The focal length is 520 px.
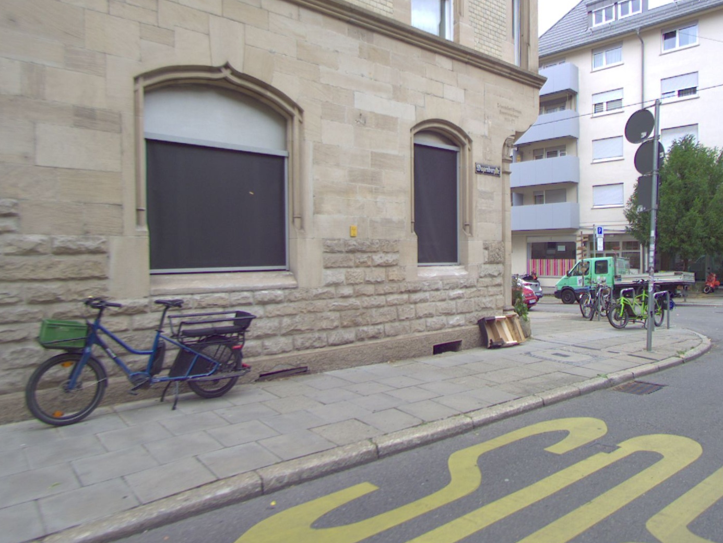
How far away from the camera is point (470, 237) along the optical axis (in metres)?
8.77

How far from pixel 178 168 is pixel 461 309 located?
491 cm

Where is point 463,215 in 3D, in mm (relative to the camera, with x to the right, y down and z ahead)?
(1763, -925, 8857)

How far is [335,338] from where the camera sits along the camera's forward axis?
703 cm

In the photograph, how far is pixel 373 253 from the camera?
7462 mm

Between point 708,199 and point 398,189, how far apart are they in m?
23.7

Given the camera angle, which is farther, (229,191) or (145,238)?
(229,191)

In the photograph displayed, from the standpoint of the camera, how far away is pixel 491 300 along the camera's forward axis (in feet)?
29.8

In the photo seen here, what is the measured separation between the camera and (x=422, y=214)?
8312mm

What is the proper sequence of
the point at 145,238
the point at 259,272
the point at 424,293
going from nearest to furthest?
the point at 145,238, the point at 259,272, the point at 424,293

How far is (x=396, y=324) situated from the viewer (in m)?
7.74

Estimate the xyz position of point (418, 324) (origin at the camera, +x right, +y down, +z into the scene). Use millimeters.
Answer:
(879, 778, 7968)

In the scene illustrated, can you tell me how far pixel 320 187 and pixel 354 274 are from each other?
1.24 meters

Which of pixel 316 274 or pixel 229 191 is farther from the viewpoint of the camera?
pixel 316 274

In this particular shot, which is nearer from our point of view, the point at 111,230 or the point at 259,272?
the point at 111,230

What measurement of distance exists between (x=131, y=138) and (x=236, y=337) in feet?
7.49

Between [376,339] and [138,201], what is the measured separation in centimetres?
358

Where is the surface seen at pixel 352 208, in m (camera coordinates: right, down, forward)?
(-0.12, -0.84, 7.22)

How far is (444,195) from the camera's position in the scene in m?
8.65

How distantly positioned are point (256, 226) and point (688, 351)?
288 inches

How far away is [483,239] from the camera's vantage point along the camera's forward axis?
29.4ft

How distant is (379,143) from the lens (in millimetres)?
7487

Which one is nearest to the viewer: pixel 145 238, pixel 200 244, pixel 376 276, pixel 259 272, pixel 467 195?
pixel 145 238
